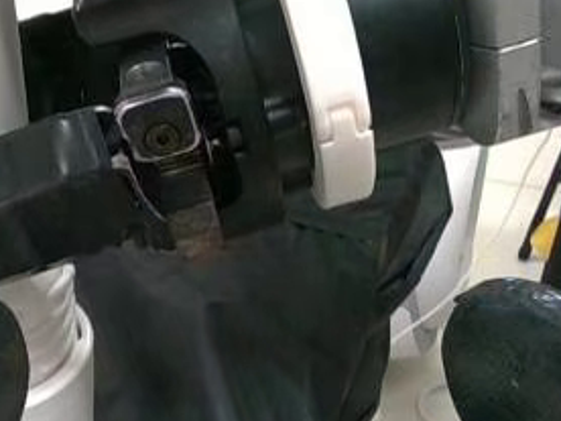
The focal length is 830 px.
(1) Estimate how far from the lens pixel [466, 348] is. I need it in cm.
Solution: In camera coordinates, pixel [466, 348] has a depth of 9.9cm.
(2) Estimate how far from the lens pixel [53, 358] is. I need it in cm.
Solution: In camera coordinates, pixel [53, 358] has a depth of 17.8cm.
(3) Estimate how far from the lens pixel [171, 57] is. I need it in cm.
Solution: In camera coordinates, pixel [171, 57] has a depth of 14.0cm.
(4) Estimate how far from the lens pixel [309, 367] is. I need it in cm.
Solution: In camera coordinates, pixel [309, 367] has a depth of 24.5cm.
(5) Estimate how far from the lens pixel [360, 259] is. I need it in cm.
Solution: In camera coordinates, pixel [360, 259] has a depth of 29.9cm.
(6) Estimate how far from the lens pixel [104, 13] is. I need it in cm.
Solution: In camera coordinates, pixel [104, 13] has a depth of 14.2cm.
